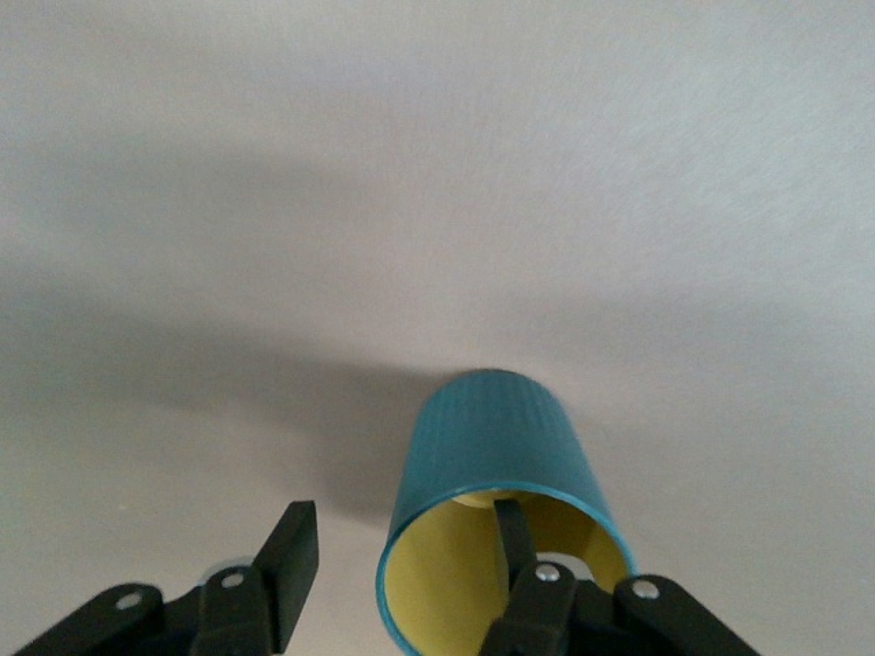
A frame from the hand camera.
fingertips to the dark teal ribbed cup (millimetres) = 42
